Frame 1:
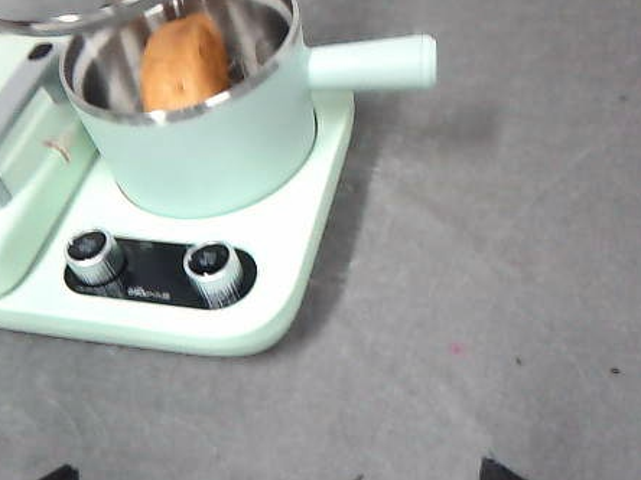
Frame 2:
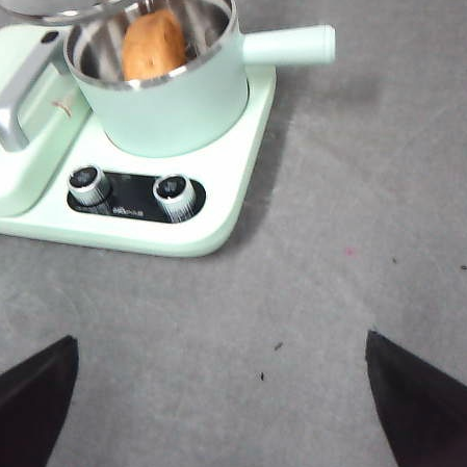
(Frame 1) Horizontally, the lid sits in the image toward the left.
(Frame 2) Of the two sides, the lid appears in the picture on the left.
